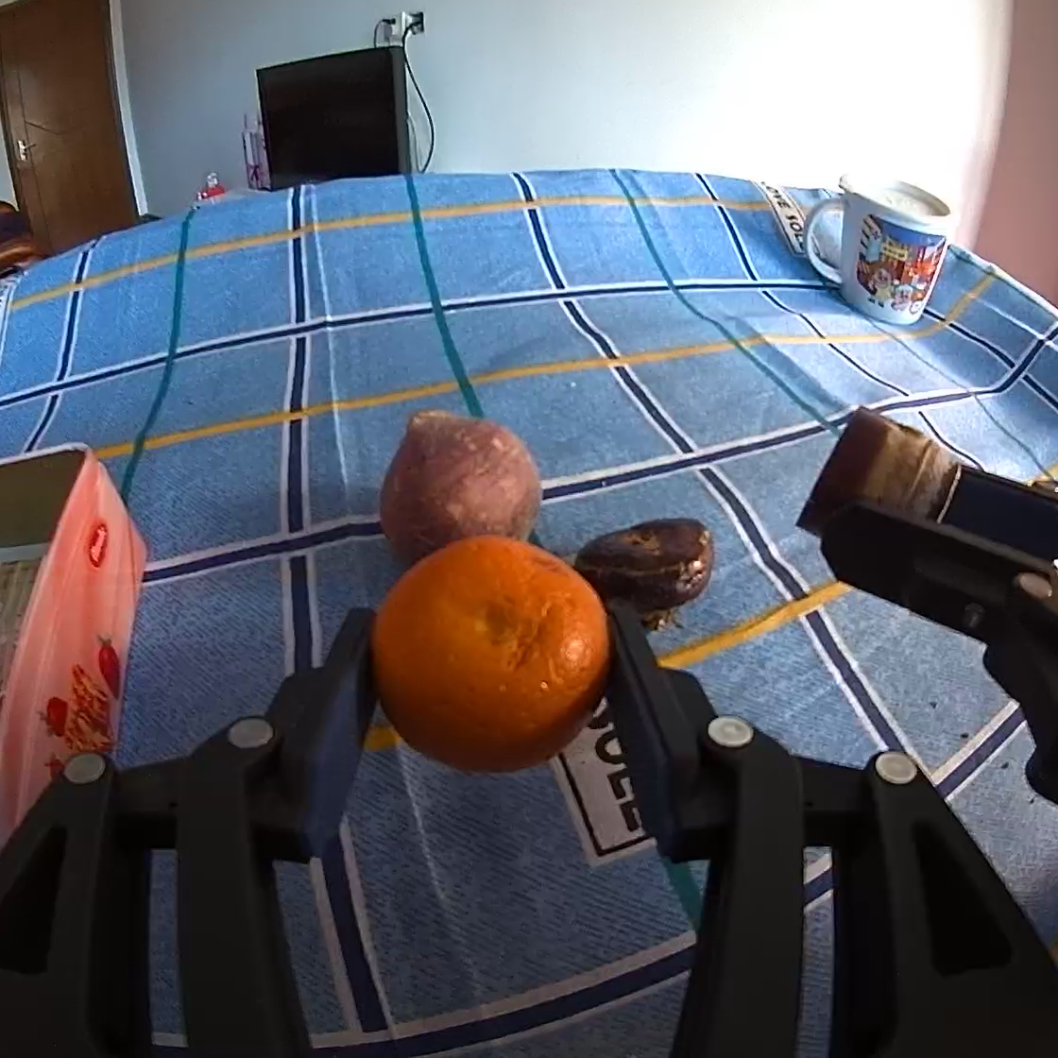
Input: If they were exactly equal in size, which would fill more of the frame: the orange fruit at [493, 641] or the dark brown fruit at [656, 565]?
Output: The orange fruit.
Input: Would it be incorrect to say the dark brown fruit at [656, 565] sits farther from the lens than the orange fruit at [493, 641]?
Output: No.
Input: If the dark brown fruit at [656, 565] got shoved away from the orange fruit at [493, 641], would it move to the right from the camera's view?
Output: Yes.
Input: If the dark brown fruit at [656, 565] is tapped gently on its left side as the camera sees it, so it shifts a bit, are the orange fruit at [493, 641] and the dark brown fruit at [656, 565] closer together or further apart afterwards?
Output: Further apart.
